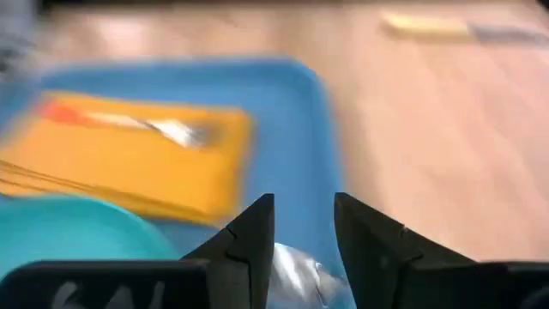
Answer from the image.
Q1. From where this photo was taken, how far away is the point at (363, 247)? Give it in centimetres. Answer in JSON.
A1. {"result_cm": 7.7}

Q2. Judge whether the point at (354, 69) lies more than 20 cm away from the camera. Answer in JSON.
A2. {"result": true}

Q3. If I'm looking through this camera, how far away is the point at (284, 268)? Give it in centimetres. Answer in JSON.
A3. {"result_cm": 20.4}

